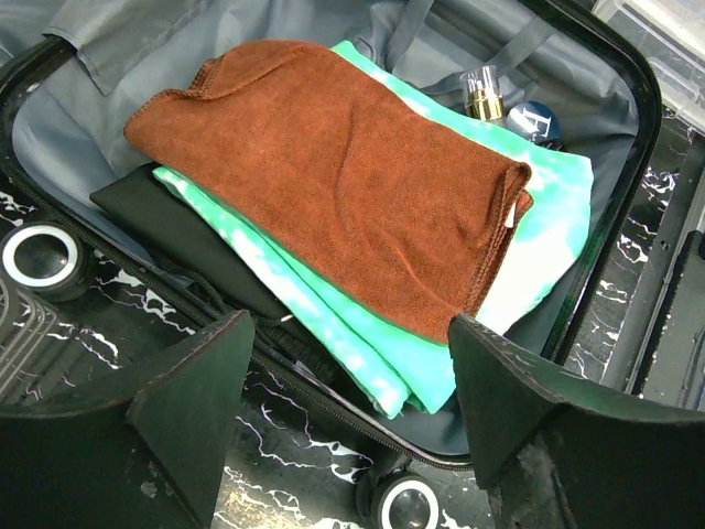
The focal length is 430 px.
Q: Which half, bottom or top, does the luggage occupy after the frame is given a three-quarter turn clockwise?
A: Bottom
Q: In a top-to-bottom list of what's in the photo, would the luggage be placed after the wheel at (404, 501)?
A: No
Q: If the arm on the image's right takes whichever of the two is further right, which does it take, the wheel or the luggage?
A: The wheel
